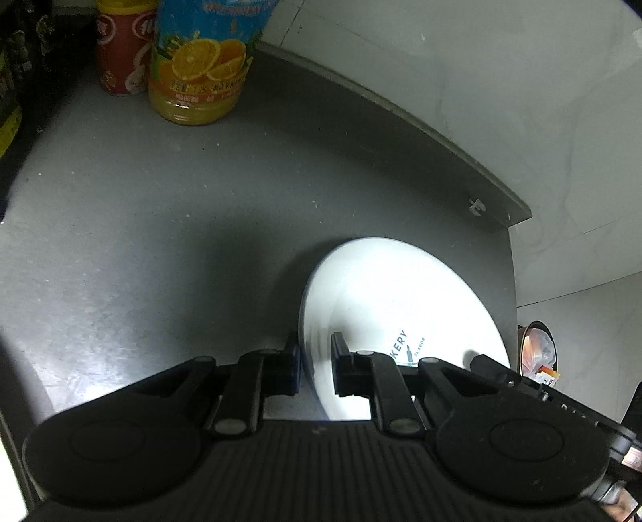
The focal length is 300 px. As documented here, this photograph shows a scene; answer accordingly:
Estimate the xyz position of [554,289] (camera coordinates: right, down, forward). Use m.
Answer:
(0.666, 0.054, 0.651)

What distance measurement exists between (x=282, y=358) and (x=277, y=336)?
0.313 feet

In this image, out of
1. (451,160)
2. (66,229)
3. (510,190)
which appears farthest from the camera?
(510,190)

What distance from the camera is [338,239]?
0.24 m

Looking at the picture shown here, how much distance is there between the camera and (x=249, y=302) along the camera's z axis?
0.648 ft

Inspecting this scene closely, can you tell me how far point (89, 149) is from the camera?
0.537ft

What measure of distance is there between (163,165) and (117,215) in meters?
0.05

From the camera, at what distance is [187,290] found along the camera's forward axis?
7.09 inches

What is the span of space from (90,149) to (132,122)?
1.64 inches

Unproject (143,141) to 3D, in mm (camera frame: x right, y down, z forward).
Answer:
(-137, -99, 186)

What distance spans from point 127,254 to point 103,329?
51 mm

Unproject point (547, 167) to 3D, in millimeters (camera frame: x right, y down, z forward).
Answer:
(292, -131, 282)

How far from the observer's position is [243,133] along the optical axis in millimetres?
227

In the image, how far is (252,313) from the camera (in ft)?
0.64

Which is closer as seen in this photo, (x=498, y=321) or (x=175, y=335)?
(x=175, y=335)

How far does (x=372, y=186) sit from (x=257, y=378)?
0.23 meters

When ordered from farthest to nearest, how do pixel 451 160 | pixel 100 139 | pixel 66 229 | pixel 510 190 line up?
1. pixel 510 190
2. pixel 451 160
3. pixel 100 139
4. pixel 66 229

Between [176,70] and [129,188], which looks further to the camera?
[129,188]

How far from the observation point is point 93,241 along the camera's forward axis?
0.511 feet

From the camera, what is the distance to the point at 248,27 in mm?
133

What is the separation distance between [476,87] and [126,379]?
36.9 centimetres

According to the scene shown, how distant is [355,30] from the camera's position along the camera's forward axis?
0.19 m

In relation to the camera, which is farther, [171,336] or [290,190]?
[290,190]
